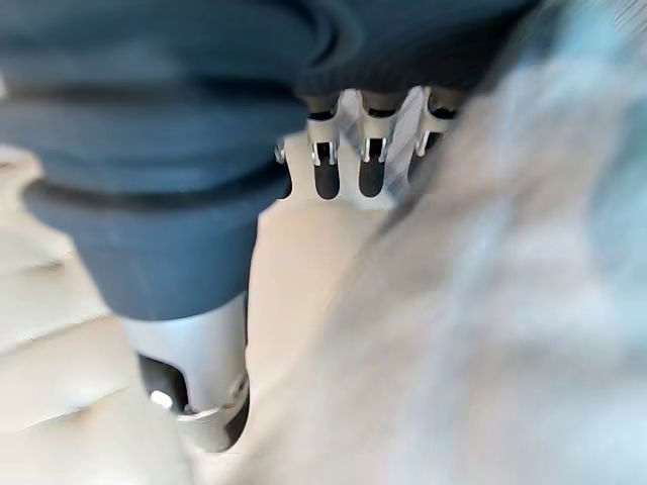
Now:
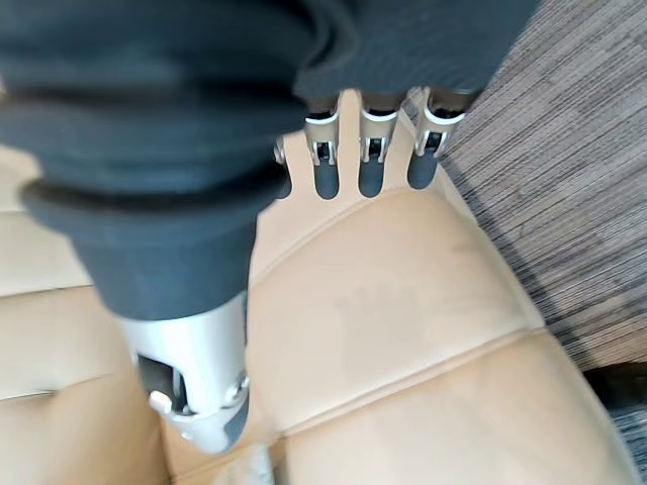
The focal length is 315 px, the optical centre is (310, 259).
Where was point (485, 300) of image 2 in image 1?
[348, 278]
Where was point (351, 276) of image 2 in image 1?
[262, 276]
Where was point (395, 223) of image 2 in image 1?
[286, 231]
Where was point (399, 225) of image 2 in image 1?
[288, 232]
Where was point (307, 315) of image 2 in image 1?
hidden
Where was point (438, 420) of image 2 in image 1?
[320, 368]
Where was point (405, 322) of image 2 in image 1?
[296, 304]
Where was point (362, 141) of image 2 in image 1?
on the gripper
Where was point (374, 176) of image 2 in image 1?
on the gripper
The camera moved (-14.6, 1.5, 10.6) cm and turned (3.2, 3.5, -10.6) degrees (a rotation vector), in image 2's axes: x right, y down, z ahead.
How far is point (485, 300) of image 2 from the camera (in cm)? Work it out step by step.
Match in image 1: (348, 278)
Lens distortion: small
Without the rotation = (348, 278) rotated by (-3.2, -3.5, 10.6) degrees = (323, 300)
Shift in x = 323 − 485 = -162 px
Pixels from centre = 323 − 310 = 13 px
Depth = (focal length × move right − pixels from centre × move ahead) / shift = (315 × (-14.6) − 13 × 10.6) / (-162) = (-4599 − 137.8) / (-162) = -4736.8 / (-162) = 29.2 cm
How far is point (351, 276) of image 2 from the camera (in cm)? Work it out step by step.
Match in image 1: (262, 276)
Lens distortion: small
Without the rotation = (262, 276) rotated by (-3.2, -3.5, 10.6) degrees = (238, 283)
Shift in x = 238 − 351 = -113 px
Pixels from centre = 238 − 310 = -72 px
Depth = (focal length × move right − pixels from centre × move ahead) / shift = (315 × (-14.6) − (-72) × 10.6) / (-113) = (-4599 − (-763.2)) / (-113) = -3835.8 / (-113) = 33.9 cm
